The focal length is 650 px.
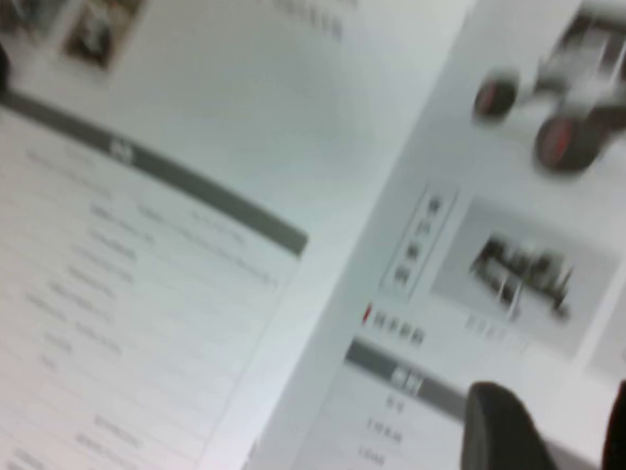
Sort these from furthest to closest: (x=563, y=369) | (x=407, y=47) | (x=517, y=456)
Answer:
(x=407, y=47) → (x=563, y=369) → (x=517, y=456)

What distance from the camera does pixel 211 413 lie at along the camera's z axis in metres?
0.201

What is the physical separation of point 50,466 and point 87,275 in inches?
2.27

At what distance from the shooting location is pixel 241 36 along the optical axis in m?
0.212

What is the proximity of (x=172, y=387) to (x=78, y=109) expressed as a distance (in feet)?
0.315

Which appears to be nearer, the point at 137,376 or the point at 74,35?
the point at 137,376

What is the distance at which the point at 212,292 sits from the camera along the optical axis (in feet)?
0.664

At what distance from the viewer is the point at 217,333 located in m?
0.202

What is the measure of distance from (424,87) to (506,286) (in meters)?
0.073

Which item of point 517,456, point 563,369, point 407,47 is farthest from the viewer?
point 407,47

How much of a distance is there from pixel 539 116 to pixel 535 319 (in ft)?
0.210

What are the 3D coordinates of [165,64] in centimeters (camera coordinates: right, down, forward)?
(-4.8, -5.5, 21.3)

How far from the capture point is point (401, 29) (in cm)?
21.8

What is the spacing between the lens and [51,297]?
20.2 cm

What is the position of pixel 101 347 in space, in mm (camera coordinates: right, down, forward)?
(-65, 34, 198)

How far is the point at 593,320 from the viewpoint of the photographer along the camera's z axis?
0.193 m

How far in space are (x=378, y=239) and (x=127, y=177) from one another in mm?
83

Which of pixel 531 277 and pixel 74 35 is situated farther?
pixel 74 35

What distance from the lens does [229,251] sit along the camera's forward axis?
20.4 cm

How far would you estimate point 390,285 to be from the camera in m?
0.207

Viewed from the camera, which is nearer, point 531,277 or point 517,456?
point 517,456

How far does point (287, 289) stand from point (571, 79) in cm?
11.1

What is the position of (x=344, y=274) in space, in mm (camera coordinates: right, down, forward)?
(10, 13, 213)
